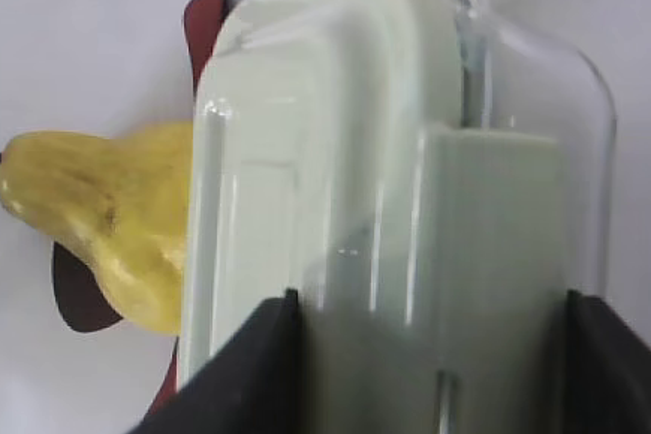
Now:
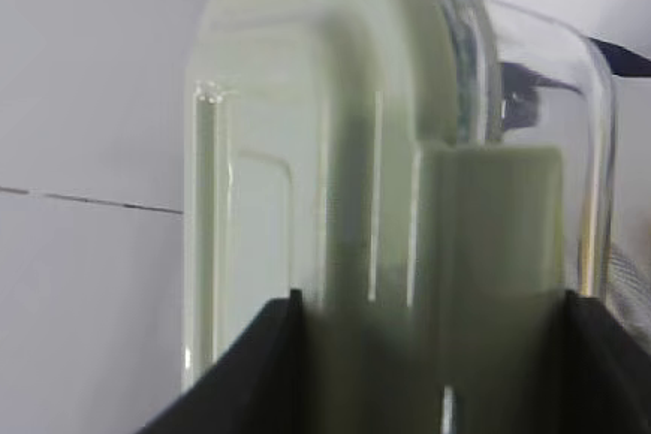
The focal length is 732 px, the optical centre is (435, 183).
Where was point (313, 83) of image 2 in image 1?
moved
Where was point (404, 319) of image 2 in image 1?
moved
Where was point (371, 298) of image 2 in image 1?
moved
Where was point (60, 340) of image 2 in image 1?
out of view
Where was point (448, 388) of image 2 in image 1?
moved
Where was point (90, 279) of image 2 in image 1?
out of view
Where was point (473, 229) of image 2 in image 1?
moved
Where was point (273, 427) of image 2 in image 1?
on the gripper
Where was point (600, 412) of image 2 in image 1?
on the gripper
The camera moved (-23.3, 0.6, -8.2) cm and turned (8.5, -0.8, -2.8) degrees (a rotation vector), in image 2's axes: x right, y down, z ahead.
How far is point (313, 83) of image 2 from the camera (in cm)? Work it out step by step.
In image 1: it moved, so can't triangulate
Depth ≈ 10.2 cm
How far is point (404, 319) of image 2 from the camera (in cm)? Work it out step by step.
In image 1: it moved, so can't triangulate
Depth ≈ 9.4 cm
